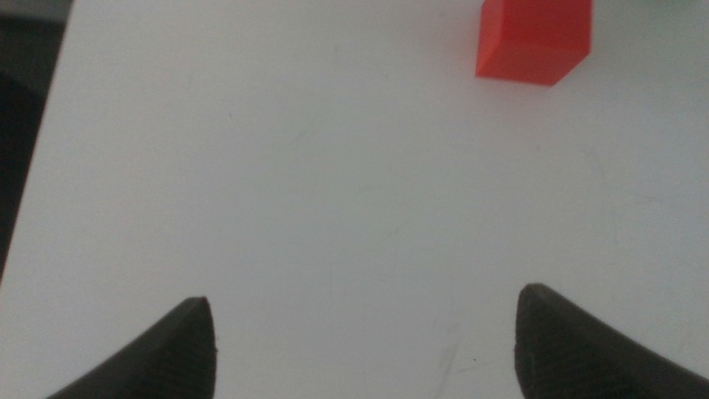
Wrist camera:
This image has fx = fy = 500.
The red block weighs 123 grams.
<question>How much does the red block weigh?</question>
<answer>123 grams</answer>
<question>Check whether the distance from the camera to the red cube seen at 535,40 exceeds 0.2 metres. Write 1 for yes and 0 for no.</question>
<answer>1</answer>
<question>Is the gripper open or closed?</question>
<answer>Open</answer>
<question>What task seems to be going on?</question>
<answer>Probably picking up a block</answer>
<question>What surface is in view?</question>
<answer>A plain whitish surface with a few faint marks on it.</answer>
